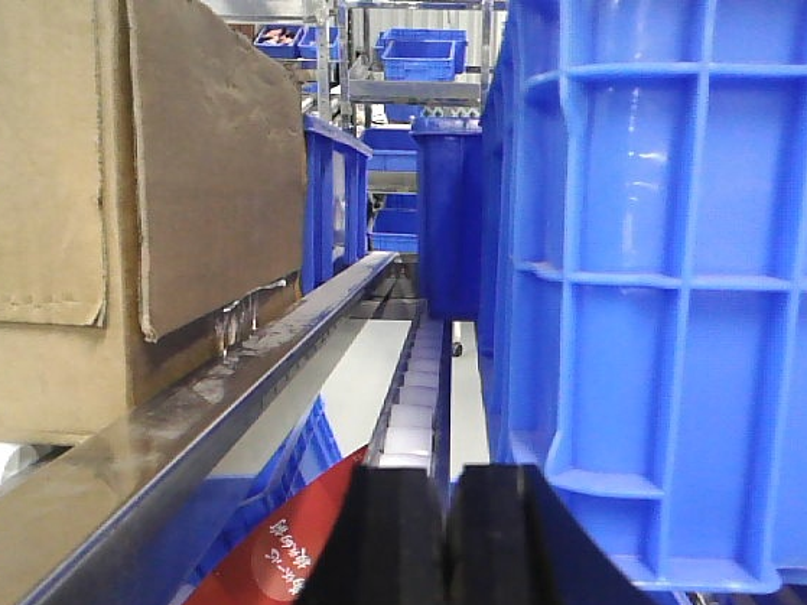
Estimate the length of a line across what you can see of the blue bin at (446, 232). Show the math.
True size ≈ 17.6 cm
Edge pixels: (446, 119), (446, 319)
Apparent size = 319 - 119 = 200 px
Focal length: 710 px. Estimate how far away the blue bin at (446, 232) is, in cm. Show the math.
Depth = focal length · true size / apparent size = 710 · 17.6 / 200 = 62.5 cm
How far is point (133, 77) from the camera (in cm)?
28.0
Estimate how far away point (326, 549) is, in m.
0.090
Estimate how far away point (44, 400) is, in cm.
28.5
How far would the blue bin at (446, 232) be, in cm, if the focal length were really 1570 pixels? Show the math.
Depth = focal length · true size / apparent size = 1570 · 17.6 / 200 = 138.2 cm
